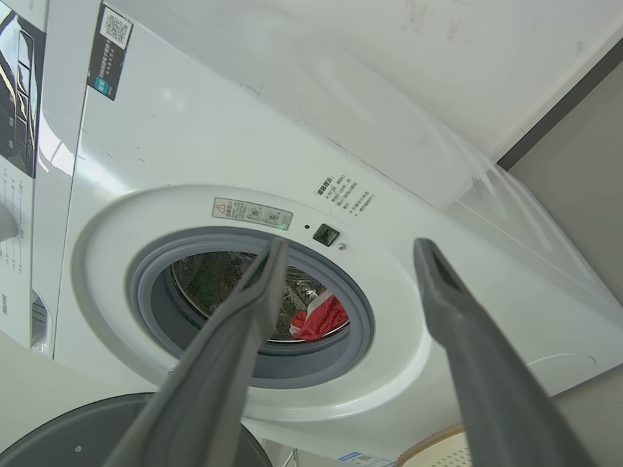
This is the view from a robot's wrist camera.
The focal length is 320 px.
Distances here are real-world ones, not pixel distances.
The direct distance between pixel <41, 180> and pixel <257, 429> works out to 56.5 cm.
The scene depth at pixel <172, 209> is 36.1 cm.
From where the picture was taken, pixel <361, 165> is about 27.7 cm away.
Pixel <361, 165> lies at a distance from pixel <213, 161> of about 13.3 cm.
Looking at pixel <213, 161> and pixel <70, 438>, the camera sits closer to pixel <213, 161>.
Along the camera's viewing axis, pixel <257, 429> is 64.9 cm out.
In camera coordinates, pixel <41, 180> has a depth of 34.8 cm.
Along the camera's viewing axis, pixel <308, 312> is 61.9 cm out.
